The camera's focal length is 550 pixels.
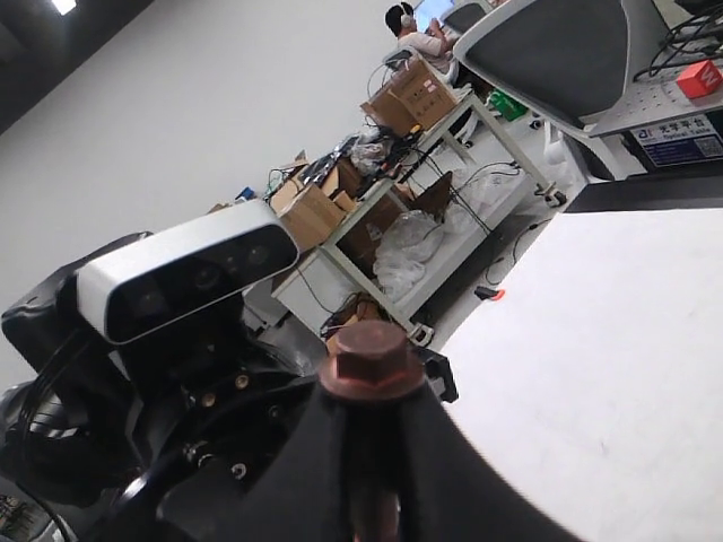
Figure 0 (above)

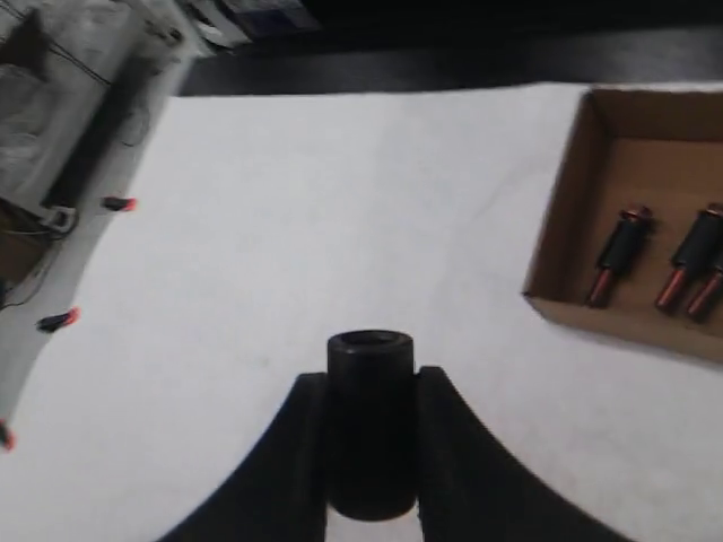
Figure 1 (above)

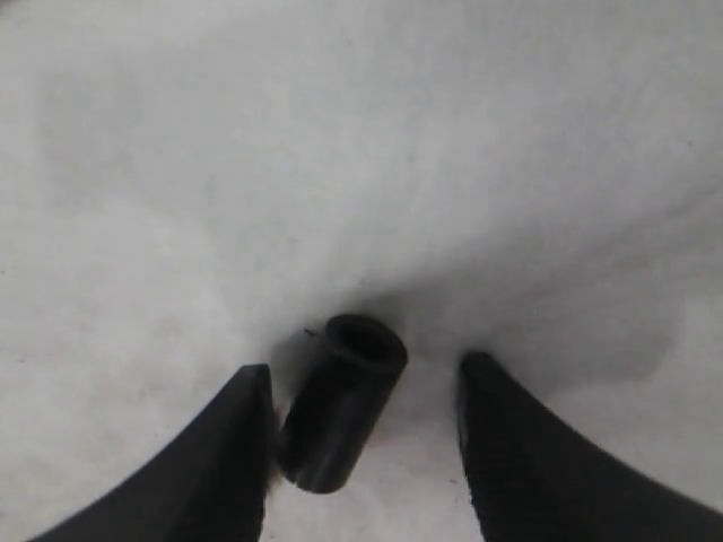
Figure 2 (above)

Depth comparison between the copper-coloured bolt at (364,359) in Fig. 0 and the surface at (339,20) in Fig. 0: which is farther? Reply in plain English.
From the camera's viewpoint, the farther of the copper-coloured bolt at (364,359) in Fig. 0 and the surface at (339,20) in Fig. 0 is the surface at (339,20) in Fig. 0.
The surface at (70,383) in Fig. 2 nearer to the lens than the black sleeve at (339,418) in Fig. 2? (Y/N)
N
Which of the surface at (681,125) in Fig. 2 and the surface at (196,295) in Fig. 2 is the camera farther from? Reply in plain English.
Between the surface at (196,295) in Fig. 2 and the surface at (681,125) in Fig. 2, the one that lies farther from the camera is the surface at (196,295) in Fig. 2.
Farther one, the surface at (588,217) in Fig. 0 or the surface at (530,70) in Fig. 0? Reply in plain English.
In terms of distance to the camera, between the surface at (588,217) in Fig. 0 and the surface at (530,70) in Fig. 0 the larger belongs to the surface at (530,70) in Fig. 0.
